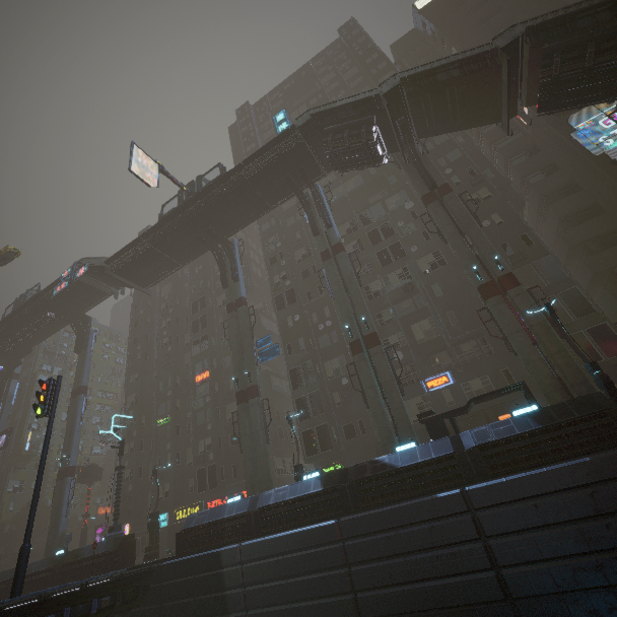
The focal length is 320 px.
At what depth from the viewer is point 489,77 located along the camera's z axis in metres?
20.8

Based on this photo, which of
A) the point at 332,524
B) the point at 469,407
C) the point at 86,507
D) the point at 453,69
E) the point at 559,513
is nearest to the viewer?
the point at 559,513

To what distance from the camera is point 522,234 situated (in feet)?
86.5

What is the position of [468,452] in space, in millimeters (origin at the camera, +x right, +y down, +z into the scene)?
(7122, 6415, 14526)

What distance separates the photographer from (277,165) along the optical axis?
93.4 ft

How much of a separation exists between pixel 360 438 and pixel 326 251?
53.4ft

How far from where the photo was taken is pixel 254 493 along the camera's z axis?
22.7m

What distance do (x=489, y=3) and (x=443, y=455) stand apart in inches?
2076

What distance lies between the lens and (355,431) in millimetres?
27953

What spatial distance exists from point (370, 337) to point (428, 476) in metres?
10.0

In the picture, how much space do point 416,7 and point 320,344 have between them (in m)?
48.4

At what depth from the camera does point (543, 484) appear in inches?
493

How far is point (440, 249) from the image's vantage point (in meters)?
30.7

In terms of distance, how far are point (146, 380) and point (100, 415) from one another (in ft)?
121

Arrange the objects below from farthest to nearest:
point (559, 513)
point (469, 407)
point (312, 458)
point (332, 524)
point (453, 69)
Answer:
point (312, 458), point (453, 69), point (469, 407), point (332, 524), point (559, 513)

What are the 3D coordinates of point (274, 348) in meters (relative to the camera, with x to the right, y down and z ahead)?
(-3.01, 3.54, 28.52)

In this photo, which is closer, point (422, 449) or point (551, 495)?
point (551, 495)

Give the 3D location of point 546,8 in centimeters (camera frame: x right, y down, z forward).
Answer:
(2493, -3144, 3471)

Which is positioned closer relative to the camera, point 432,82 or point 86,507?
point 432,82

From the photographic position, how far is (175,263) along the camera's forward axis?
35.2 m

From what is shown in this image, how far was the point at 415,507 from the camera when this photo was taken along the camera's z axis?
14189 mm

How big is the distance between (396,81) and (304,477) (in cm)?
2728
